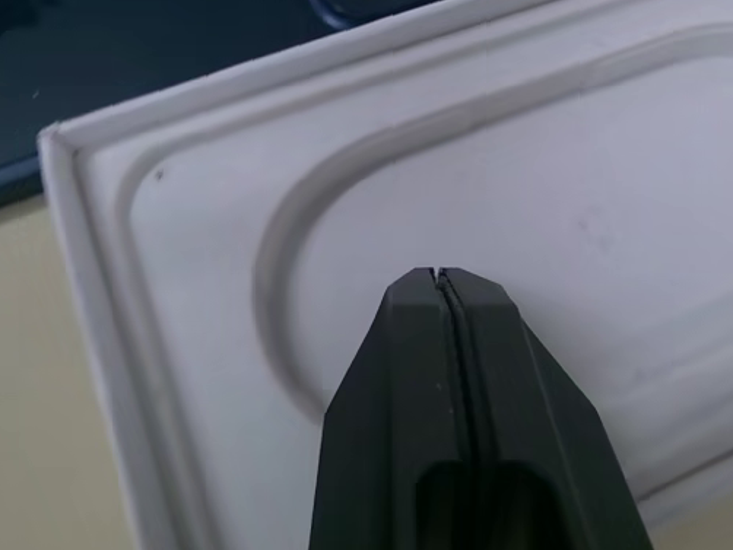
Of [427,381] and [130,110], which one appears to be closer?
[427,381]

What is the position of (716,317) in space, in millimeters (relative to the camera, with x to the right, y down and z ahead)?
(62, 8, 100)

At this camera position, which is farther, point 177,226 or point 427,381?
point 177,226

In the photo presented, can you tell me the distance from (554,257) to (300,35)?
0.244 ft

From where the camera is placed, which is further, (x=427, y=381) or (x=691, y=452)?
(x=691, y=452)

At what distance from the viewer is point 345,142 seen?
106 millimetres

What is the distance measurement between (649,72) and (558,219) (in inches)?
1.64

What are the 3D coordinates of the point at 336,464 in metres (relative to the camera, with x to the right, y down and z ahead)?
(-0.003, 0.020, 0.063)

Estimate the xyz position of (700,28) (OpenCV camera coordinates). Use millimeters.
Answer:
(70, -52, 116)

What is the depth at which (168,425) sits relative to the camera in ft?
0.30

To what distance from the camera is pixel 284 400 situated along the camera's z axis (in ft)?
0.31

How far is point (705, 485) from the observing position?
0.09 m

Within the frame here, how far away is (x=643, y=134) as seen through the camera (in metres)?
0.11

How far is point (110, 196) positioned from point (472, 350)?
0.230ft

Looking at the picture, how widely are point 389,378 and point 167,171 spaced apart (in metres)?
0.06

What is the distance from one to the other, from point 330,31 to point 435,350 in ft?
0.29

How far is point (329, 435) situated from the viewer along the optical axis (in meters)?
0.07

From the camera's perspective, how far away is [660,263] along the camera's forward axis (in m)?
0.10

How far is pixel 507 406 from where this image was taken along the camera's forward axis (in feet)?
0.21

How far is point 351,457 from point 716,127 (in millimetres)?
103

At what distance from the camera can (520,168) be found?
11.1 cm
